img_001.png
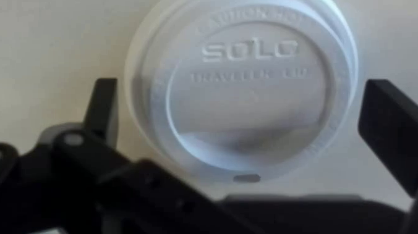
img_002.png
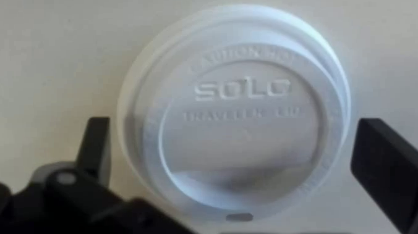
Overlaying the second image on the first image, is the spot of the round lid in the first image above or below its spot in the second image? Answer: above
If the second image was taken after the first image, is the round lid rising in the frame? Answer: no
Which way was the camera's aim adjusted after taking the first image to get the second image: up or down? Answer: up
